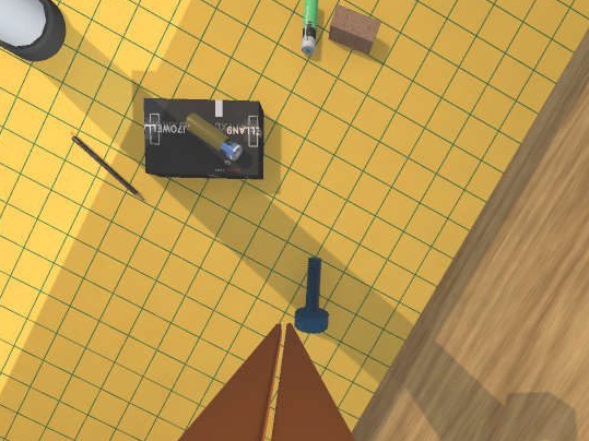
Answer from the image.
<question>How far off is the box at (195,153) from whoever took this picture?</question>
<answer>33.6 cm</answer>
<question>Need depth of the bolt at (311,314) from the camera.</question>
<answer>33.0 cm</answer>
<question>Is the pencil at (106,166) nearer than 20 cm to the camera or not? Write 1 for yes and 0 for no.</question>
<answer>0</answer>
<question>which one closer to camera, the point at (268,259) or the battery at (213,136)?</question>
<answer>the battery at (213,136)</answer>
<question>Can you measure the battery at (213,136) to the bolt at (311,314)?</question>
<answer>26.1 cm</answer>
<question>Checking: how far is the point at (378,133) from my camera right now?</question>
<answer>35.5 cm</answer>
